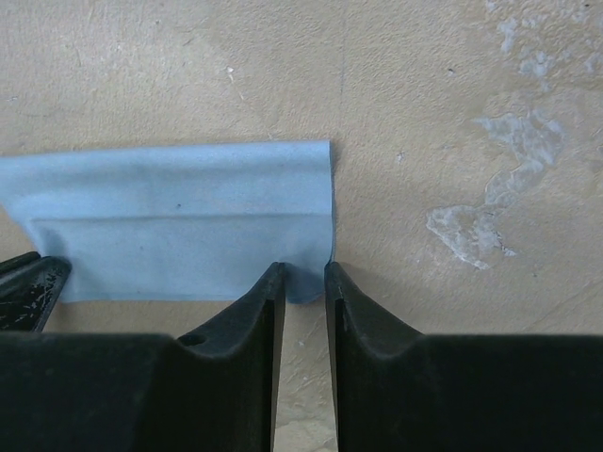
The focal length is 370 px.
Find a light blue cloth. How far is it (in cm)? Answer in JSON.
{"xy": [181, 221], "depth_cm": 14.9}
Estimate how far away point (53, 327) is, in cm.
17.8
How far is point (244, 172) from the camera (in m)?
0.139
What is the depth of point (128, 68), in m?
0.131
